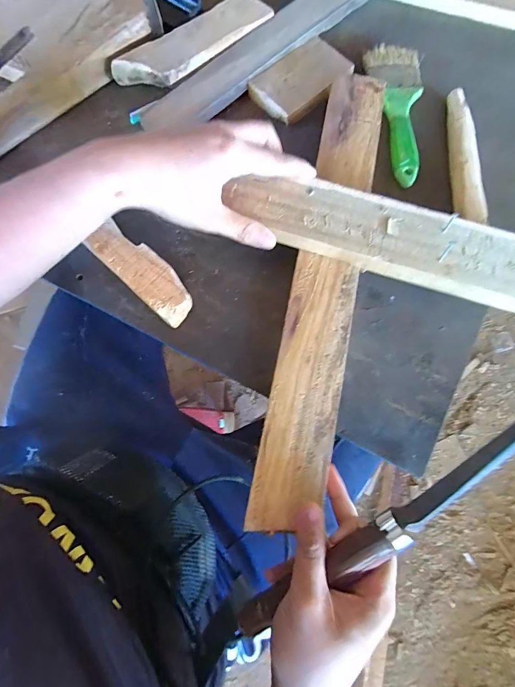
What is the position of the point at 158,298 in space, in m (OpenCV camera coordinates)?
(-0.095, -0.043, 0.335)

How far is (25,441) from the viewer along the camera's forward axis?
0.431 m

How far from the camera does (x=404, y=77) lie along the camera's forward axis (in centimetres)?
42.0

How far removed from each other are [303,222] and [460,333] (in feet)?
0.604

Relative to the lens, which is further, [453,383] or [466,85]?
[466,85]

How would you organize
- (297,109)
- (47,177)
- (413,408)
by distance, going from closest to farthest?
1. (47,177)
2. (413,408)
3. (297,109)

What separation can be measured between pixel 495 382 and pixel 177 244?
3.500 ft

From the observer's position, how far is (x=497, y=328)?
108.9 centimetres

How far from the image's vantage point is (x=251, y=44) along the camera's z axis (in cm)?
42.4

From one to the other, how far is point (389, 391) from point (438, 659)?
0.953m

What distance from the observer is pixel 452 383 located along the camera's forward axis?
0.322 metres

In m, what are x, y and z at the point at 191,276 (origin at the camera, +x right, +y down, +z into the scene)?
(-0.069, -0.068, 0.364)

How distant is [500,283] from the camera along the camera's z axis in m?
0.305

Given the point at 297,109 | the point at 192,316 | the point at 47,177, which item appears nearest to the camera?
the point at 47,177

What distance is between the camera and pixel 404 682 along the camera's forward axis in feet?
2.713

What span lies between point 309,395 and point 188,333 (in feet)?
0.436

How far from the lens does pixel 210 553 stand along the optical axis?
0.366m

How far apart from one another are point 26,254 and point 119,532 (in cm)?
25.6

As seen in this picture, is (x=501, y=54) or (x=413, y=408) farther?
(x=501, y=54)

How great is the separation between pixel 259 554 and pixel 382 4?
0.687 metres

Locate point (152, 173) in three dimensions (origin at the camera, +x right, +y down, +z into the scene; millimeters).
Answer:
(-82, -132, 275)

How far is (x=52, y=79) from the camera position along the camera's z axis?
0.402 meters

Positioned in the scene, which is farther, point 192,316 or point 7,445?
point 7,445
